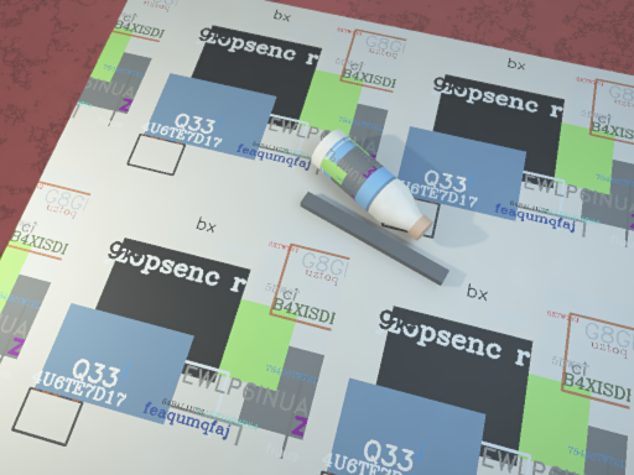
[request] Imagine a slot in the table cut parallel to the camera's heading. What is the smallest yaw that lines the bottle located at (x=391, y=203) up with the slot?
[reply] 44 deg.
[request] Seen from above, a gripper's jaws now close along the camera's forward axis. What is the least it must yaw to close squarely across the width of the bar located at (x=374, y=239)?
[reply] 32 deg.
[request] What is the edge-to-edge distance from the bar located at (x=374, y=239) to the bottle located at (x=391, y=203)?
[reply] 1.0 cm.
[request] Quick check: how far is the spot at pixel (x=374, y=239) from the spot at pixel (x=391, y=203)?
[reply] 5.2 cm.
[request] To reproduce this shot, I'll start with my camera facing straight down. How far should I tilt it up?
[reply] 21 deg.
